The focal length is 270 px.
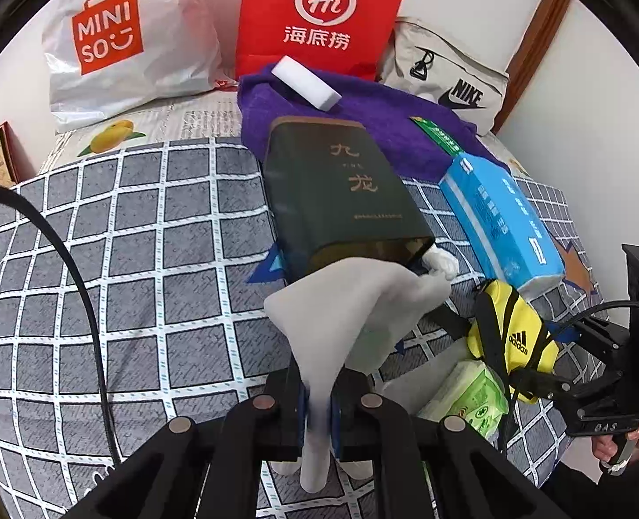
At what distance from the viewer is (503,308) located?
17.0 centimetres

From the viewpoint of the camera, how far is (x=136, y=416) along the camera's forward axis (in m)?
0.103

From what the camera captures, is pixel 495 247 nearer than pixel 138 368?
No

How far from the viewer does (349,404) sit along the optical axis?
0.074 metres

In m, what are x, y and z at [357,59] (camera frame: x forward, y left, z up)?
(0.338, -0.060, 0.319)

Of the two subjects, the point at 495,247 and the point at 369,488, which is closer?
the point at 369,488

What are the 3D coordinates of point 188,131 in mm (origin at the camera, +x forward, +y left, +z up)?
(248, 142, 143)

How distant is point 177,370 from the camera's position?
0.412ft

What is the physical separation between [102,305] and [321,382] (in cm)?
15.1

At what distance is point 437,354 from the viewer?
0.554ft

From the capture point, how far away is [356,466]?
11.2 centimetres

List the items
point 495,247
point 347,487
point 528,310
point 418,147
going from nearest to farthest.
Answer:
1. point 347,487
2. point 528,310
3. point 495,247
4. point 418,147

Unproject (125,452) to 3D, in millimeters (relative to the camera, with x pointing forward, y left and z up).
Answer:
(89, 107, -103)

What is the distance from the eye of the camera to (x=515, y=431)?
0.481ft

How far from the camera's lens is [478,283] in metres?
0.214

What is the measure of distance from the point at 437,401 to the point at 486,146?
555mm

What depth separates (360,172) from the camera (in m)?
0.158

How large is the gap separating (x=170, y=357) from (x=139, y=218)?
109mm

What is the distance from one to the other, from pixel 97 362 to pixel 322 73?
435 millimetres

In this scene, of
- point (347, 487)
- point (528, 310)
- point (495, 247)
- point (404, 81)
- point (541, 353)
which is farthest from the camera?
point (404, 81)

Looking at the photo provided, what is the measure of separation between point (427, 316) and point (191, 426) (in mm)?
172

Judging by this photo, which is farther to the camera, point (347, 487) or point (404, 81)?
point (404, 81)

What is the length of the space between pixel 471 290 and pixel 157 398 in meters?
0.248
